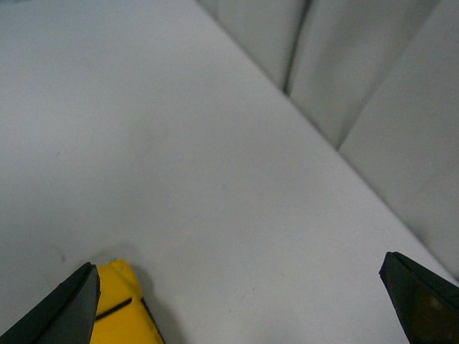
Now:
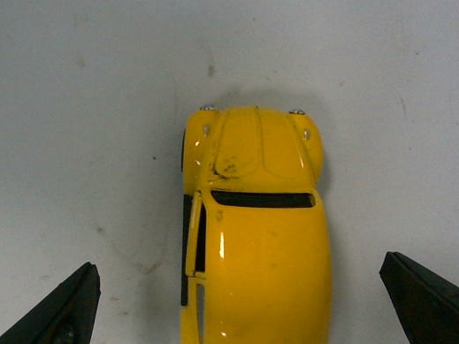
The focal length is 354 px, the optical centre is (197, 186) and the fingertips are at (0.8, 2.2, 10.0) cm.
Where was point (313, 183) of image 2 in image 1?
[133, 291]
